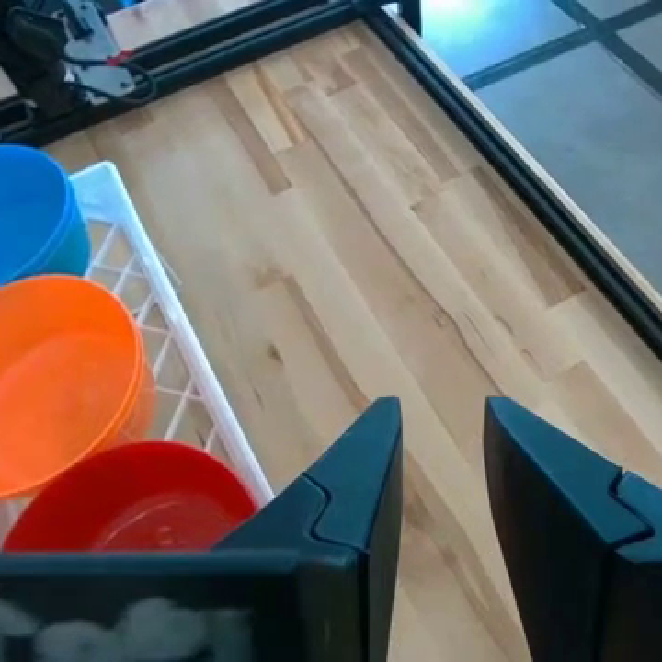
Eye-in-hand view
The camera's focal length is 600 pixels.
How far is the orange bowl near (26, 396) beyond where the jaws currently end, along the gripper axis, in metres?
Something like 0.203 m.

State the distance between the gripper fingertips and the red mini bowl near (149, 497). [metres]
Distance is 0.240 m.

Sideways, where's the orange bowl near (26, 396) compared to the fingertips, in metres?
From here, 0.220 m to the left.

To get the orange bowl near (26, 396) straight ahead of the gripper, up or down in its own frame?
Move down.

